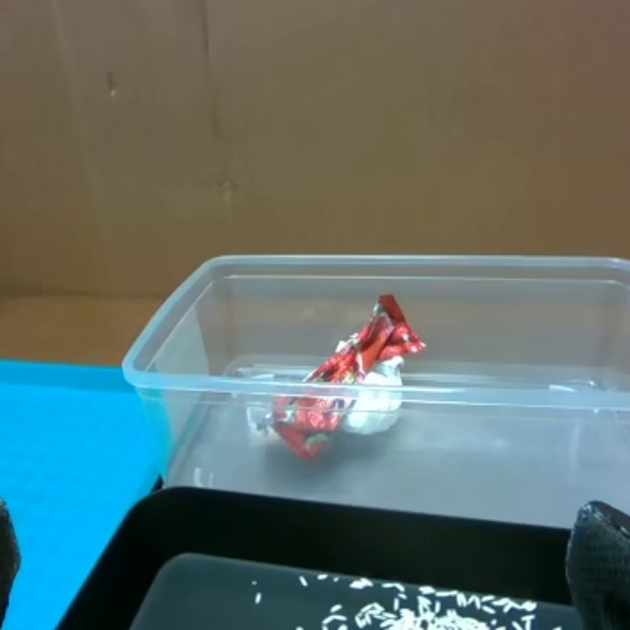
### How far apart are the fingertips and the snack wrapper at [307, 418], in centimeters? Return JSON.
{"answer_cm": 20.1}

